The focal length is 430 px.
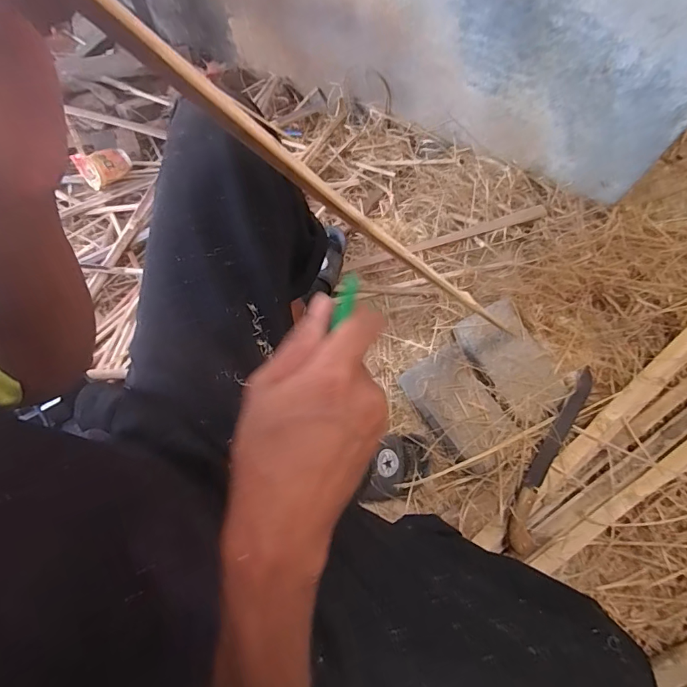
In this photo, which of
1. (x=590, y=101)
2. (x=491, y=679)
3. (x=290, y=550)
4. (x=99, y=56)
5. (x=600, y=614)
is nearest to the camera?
(x=290, y=550)

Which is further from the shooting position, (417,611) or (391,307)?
(391,307)

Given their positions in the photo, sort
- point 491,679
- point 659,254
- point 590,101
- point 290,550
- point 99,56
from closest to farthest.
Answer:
point 290,550, point 491,679, point 590,101, point 659,254, point 99,56

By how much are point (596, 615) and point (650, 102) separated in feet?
2.354

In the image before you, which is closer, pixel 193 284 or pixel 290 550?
pixel 290 550

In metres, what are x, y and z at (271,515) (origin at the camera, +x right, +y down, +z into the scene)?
(-0.034, 0.081, 0.200)

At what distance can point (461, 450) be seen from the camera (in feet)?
2.215

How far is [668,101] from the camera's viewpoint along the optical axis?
0.651 meters

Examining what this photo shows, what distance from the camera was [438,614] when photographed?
0.405 metres

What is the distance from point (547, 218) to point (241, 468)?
2.829ft

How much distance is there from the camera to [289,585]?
0.205 m

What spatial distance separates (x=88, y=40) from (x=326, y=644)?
1.435 meters

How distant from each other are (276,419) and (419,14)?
0.798 meters

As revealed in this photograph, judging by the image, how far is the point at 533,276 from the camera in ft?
2.744

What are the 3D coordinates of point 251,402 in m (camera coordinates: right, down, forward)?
(-0.046, 0.030, 0.213)

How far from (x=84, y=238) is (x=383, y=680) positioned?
0.947m

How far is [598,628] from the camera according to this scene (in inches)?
16.72

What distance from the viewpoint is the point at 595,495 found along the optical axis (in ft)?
2.299

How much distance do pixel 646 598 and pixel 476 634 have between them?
0.483 metres

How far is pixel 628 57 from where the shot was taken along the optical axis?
2.056ft

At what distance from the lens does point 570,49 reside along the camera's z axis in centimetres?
65.6

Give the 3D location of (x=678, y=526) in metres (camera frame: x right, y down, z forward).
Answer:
(0.542, 0.296, 0.696)

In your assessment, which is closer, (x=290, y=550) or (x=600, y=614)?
(x=290, y=550)
